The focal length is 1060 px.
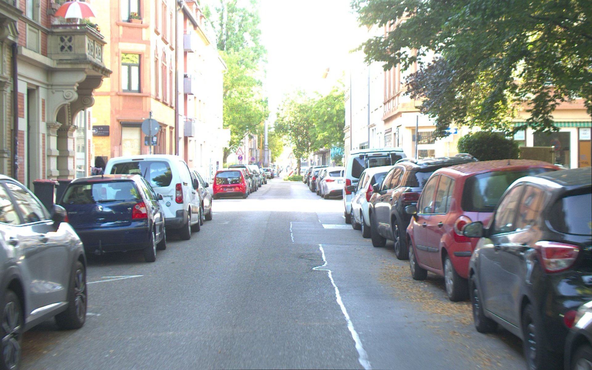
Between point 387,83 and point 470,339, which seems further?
point 387,83

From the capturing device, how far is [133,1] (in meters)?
49.5

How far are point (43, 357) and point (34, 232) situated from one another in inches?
40.6

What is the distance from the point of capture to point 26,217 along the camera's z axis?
28.0 ft

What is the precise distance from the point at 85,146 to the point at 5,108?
806 centimetres

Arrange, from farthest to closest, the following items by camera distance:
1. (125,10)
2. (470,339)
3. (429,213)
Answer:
1. (125,10)
2. (429,213)
3. (470,339)

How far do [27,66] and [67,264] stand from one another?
16.7 m

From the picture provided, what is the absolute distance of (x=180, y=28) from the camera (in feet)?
193

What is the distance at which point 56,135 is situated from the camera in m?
28.5

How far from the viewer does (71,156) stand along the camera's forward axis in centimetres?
3091

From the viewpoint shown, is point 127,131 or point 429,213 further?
point 127,131

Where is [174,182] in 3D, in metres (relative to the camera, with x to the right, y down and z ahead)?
(-2.43, 0.02, 21.45)

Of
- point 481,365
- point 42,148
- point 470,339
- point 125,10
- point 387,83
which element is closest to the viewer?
point 481,365

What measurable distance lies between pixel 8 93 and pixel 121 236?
8.76m

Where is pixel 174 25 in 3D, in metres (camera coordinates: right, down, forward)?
(-6.33, -8.25, 56.22)

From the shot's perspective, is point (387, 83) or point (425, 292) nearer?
point (425, 292)

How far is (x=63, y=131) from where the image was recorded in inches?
1139

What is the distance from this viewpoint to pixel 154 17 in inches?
1958

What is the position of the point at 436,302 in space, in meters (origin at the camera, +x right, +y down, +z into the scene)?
(1.62, 1.38, 12.07)

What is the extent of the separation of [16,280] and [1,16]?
1439 cm

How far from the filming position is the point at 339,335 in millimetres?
9717

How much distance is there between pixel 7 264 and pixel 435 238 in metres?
7.09

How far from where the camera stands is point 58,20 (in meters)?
28.6
